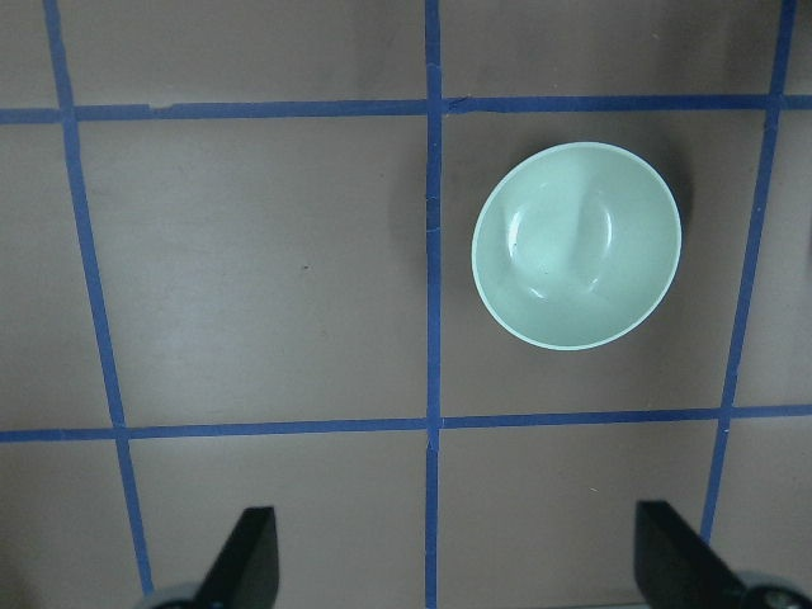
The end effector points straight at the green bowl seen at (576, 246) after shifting 0.11m right and 0.07m up.
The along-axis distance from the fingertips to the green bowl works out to 0.28m.
